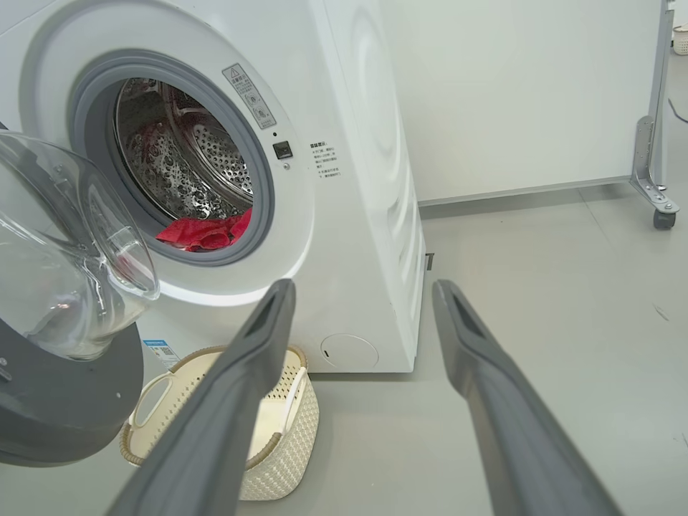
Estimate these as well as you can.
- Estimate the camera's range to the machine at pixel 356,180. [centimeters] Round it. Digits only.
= 43
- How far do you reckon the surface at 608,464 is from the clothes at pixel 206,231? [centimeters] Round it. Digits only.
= 66
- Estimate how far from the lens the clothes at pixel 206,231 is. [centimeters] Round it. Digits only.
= 59
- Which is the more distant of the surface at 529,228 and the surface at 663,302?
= surface at 529,228
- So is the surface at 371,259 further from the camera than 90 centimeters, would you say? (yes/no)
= No
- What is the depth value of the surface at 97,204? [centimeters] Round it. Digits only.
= 41
